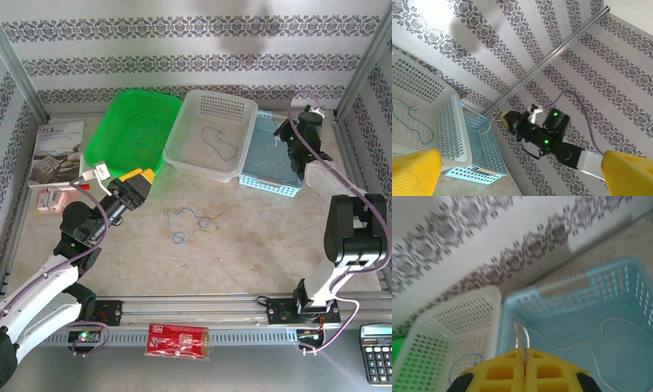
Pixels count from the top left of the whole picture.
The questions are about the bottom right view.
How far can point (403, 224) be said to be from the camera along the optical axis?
0.27m

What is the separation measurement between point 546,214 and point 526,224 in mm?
43

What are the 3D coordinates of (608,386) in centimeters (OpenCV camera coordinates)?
(11.4, 11.9, 21.0)

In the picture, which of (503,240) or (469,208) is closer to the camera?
(469,208)

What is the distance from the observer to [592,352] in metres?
0.24

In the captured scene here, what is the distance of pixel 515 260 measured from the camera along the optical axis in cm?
36.7

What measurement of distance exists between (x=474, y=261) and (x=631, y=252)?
1.039 feet

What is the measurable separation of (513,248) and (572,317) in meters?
0.19

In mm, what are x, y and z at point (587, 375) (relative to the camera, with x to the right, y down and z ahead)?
(25, 31, 62)

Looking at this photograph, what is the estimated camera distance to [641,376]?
0.651ft

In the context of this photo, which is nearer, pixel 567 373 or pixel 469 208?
pixel 567 373

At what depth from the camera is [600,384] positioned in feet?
0.71

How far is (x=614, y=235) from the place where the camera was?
0.36 metres

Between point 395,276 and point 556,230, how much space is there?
34.8cm

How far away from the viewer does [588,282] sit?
24.1 cm

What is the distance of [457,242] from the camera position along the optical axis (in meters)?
0.31

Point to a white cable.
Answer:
(519, 336)

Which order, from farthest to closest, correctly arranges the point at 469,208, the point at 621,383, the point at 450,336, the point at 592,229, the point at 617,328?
the point at 450,336, the point at 592,229, the point at 469,208, the point at 617,328, the point at 621,383
